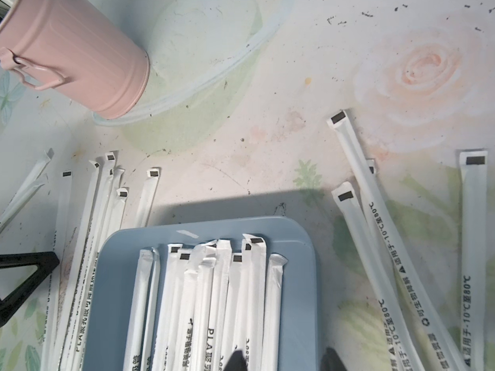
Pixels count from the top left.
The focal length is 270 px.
The pink cup closer than 500 mm to the fingertips? Return a boolean. -> true
